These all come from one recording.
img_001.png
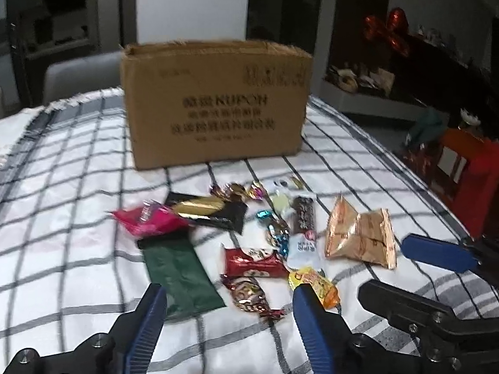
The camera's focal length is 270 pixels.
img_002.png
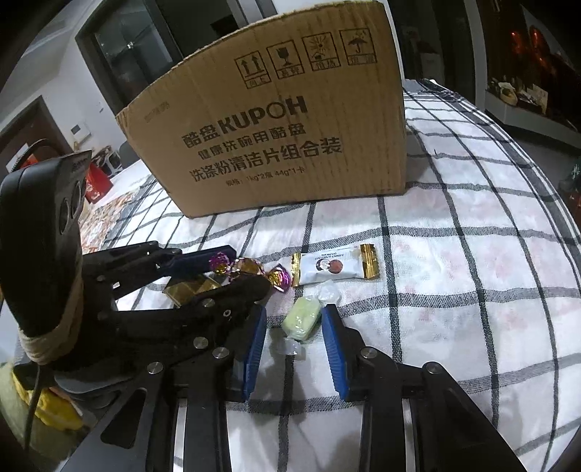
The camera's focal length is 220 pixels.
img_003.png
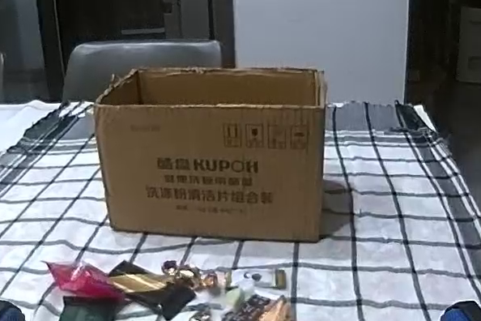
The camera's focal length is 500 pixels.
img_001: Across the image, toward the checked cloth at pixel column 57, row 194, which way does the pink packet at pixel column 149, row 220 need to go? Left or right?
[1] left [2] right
1

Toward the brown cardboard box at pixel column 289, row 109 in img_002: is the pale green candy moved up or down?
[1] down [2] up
2

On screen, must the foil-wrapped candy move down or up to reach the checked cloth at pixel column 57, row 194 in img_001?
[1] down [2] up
2

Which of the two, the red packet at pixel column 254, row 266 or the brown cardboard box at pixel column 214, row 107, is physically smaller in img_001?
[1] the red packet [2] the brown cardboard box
1

